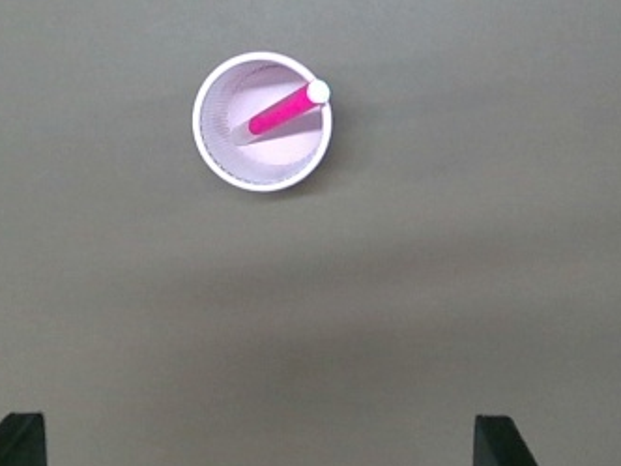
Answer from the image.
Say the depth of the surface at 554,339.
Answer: ~58.4 centimeters
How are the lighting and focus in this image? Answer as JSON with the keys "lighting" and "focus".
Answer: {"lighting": "dim and soft, with faint shadows", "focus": "slightly soft"}
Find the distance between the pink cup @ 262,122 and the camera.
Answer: ~50.3 centimeters
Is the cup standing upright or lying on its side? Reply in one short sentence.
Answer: The cup is standing upright with its open top facing the camera.
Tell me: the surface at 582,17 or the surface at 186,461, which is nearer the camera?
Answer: The surface at 582,17
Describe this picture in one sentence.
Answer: A pink and white marker-like stick leans inside a round, pale cup on a plain grey surface, with two dark gripper tips showing at the bottom corners.
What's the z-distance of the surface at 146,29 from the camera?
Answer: ~54.8 centimeters
